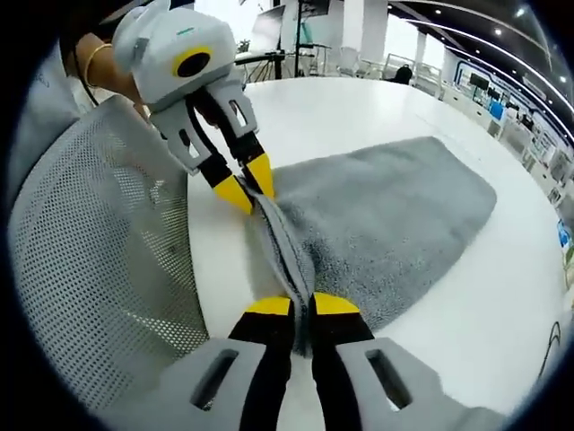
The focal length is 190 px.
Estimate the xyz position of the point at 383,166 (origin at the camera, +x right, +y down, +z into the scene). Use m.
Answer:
(0.111, -0.055, 0.221)

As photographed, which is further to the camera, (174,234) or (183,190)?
(183,190)

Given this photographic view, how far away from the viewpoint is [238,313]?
12.6cm

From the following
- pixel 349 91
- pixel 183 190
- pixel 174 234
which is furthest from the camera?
pixel 349 91

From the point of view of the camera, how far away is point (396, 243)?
0.152 meters

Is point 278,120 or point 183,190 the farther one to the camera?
point 278,120

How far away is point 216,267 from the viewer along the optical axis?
151mm

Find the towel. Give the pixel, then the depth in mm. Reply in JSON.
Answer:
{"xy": [395, 212], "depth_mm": 174}

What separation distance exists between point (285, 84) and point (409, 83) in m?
2.392

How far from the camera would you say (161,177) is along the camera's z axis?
0.193 metres

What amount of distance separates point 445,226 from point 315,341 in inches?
7.16

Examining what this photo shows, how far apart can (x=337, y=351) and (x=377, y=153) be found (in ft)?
0.813

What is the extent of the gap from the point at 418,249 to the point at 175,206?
26.0 centimetres

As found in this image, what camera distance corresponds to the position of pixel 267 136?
0.967ft

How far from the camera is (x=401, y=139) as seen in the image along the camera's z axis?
12.00 inches

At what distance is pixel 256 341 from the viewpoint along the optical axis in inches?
2.40

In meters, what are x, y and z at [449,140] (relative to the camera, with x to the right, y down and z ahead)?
(0.389, -0.175, 0.340)

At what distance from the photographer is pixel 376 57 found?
303.6 centimetres
